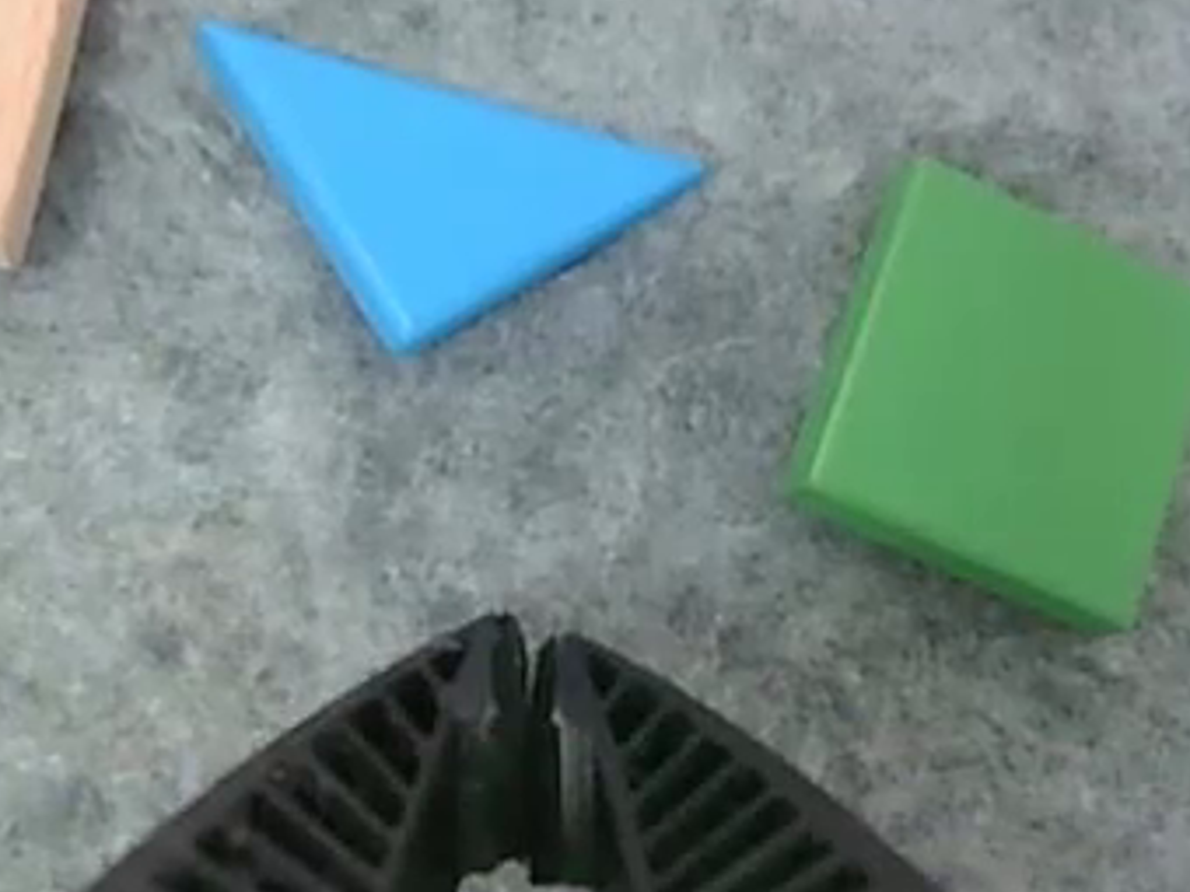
How broad is the green square at (x=1009, y=386)?
Answer:
4 centimeters
How far is the light blue triangle at (x=435, y=194) from the green square at (x=1009, y=386)?
Answer:
6 centimeters
